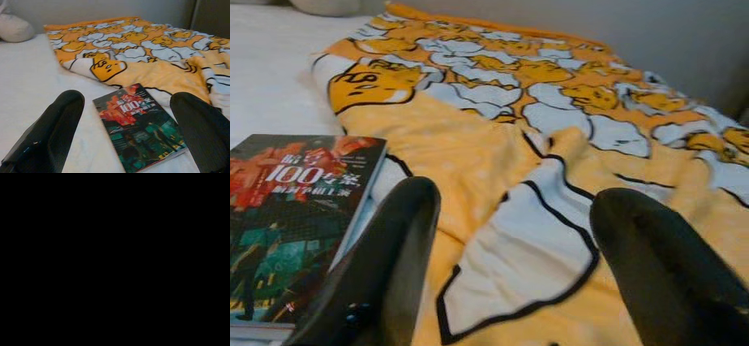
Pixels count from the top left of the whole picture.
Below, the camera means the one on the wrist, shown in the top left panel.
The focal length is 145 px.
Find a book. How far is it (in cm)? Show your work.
Position in the image: (140, 124)
Edges: (110, 138), (166, 112)
Apparent size = √((166 − 110)² + (138 − 112)²) = 62 px
Physical size ≈ 13.3 cm
Distance from the camera = focal length × physical size ÷ apparent size = 145 × 13.3 ÷ 62 = 31.1 cm
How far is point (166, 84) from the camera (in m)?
0.38
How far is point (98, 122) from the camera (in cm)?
32.0
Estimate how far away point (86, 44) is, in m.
0.72
